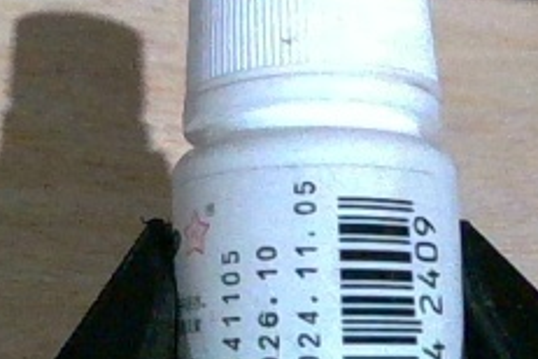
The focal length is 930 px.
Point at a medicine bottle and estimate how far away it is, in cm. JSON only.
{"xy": [310, 276], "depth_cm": 8.0}
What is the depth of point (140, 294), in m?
0.083
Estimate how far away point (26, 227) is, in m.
0.180
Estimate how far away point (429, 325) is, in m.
0.081
